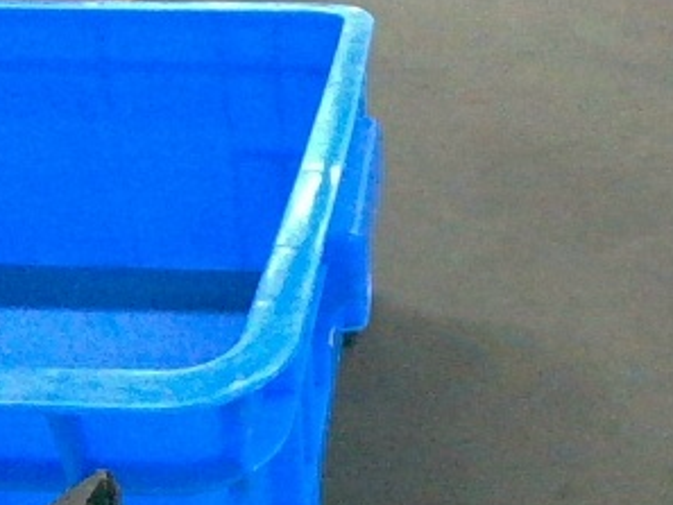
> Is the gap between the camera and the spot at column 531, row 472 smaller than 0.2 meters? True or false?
false
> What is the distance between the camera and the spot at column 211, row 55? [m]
roughly 0.485 meters
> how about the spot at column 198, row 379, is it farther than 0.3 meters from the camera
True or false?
false
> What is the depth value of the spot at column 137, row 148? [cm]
roughly 51.5 centimeters
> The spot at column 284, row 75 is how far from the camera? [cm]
roughly 48.7 centimeters
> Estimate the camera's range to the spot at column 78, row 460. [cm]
roughly 21.6 centimeters
